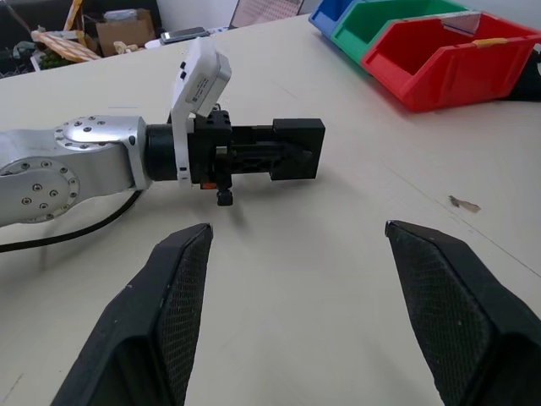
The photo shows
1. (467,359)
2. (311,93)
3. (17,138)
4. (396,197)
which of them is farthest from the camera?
(311,93)

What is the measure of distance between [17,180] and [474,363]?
260 mm

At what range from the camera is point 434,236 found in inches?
3.18

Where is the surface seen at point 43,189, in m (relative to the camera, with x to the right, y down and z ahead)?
(-0.155, -0.009, 0.229)

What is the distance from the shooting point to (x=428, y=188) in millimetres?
333

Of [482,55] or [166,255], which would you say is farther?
[482,55]

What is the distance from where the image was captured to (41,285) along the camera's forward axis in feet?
0.827

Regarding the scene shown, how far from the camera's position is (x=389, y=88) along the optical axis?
0.445m

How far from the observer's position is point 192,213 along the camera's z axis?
304 mm

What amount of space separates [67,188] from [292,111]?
0.961 ft

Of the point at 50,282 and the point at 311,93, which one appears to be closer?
the point at 50,282

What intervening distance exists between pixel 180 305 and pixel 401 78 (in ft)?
1.447

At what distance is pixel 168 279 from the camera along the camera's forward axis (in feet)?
0.221

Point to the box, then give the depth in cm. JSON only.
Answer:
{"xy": [296, 149], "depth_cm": 29.2}

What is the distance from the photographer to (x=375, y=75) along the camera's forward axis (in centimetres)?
46.6

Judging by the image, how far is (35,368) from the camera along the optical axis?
211mm

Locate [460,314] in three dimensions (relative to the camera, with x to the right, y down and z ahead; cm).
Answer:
(3.8, 2.2, 6.5)

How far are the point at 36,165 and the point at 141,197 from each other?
0.103m
